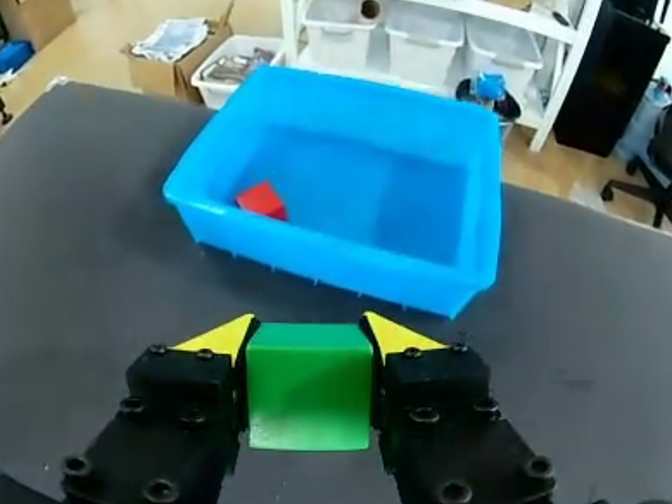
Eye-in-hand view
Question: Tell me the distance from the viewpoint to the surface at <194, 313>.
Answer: Approximately 26.0 centimeters

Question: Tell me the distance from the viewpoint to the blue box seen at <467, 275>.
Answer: Approximately 20.3 centimeters

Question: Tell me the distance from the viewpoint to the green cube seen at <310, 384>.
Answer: Approximately 9.2 centimeters

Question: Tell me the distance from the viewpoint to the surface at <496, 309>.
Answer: Approximately 26.5 centimeters

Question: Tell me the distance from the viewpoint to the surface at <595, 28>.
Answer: Approximately 92.2 centimeters

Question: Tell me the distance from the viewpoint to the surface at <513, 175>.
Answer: Approximately 128.3 centimeters

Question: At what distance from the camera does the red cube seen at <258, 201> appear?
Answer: Approximately 27.7 centimeters

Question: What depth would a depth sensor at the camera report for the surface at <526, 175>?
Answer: Approximately 128.7 centimeters

